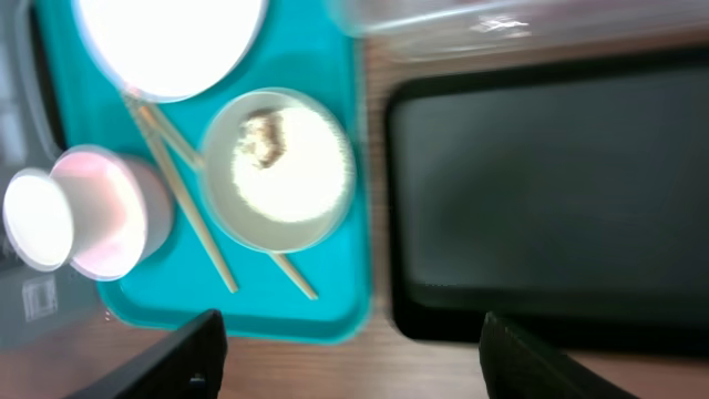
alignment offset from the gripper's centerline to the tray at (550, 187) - right by 5.5 inches, down by 1.1 inches
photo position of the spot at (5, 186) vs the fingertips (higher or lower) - higher
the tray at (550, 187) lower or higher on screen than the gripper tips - higher
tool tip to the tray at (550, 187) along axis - 6.4 inches
